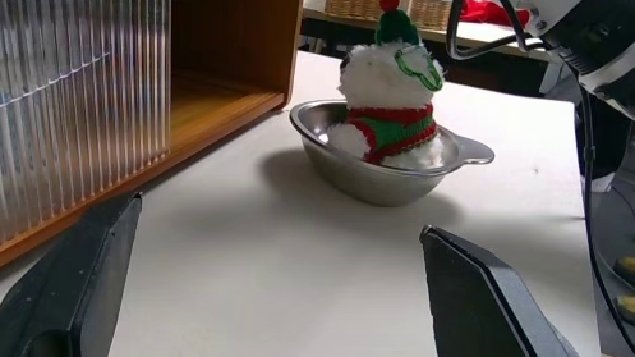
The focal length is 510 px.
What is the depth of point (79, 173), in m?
0.288
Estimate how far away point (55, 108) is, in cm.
25.6
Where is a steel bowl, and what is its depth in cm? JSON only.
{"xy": [378, 186], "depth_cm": 35.5}
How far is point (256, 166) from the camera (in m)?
0.410
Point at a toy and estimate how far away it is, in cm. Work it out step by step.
Pixel: (390, 77)
Edges: (340, 81), (442, 81)
Size in pixels = 442 − 340 = 102 px
Real size ≈ 7.3 cm
Depth = focal length × real size ÷ size in pixels = 510 × 7.3 ÷ 102 = 36.5 cm
